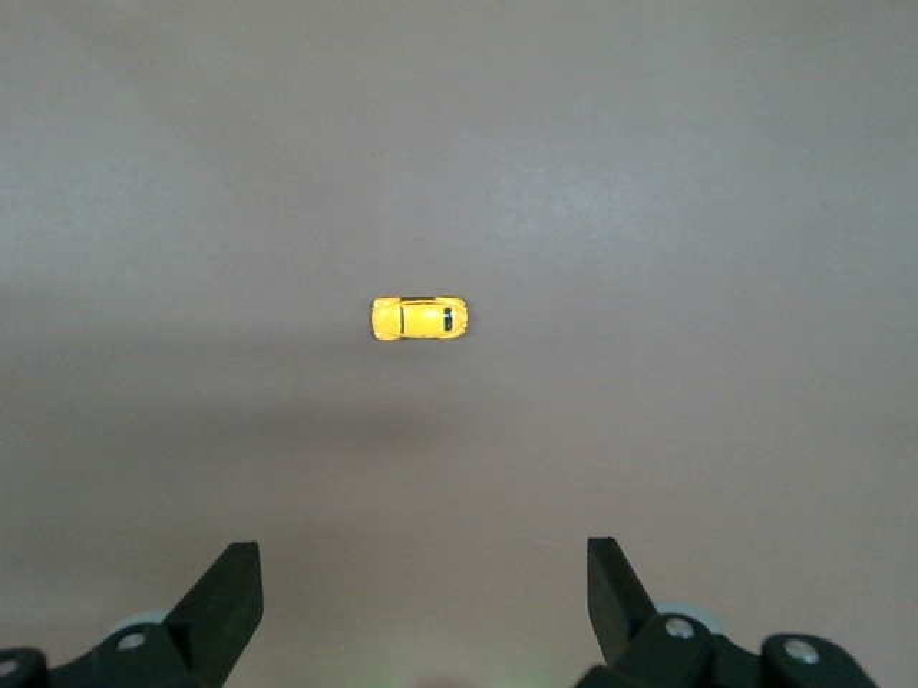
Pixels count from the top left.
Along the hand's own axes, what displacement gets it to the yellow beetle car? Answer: left: 2.4 cm, then up: 4.2 cm, then forward: 43.4 cm
